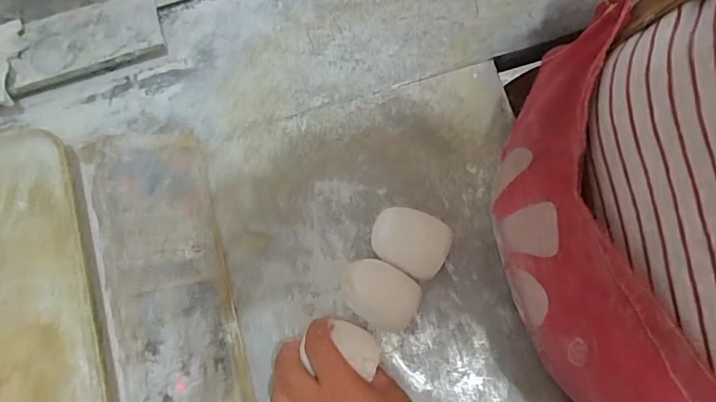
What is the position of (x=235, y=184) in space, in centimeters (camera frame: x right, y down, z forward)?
(-11.6, -1.6, 44.4)

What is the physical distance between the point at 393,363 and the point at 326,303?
0.261 ft

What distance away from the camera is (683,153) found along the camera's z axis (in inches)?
9.17

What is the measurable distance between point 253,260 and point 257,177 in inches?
3.10

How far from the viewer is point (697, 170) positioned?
0.744ft

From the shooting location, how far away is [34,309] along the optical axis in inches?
13.14

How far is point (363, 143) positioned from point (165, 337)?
0.794ft

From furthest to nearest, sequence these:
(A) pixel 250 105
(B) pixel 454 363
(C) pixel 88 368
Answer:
1. (A) pixel 250 105
2. (B) pixel 454 363
3. (C) pixel 88 368

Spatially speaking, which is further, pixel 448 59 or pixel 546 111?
pixel 448 59

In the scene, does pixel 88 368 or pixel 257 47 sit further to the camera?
pixel 257 47

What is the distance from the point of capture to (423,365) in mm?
412

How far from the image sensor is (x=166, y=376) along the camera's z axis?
362 mm

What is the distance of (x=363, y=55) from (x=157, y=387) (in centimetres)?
34.8

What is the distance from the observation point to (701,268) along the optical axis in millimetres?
224

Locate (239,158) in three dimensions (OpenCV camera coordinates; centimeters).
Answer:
(-11.4, -4.1, 45.1)

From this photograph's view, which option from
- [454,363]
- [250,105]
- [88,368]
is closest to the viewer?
[88,368]

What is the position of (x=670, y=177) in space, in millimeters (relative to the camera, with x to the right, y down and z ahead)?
(160, -12, 240)

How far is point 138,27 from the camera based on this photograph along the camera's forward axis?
1.574ft

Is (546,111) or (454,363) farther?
(454,363)

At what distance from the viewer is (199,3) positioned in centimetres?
49.4

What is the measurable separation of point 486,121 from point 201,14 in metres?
0.314

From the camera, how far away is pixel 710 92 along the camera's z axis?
22.3 cm

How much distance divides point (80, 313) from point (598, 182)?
35.2cm
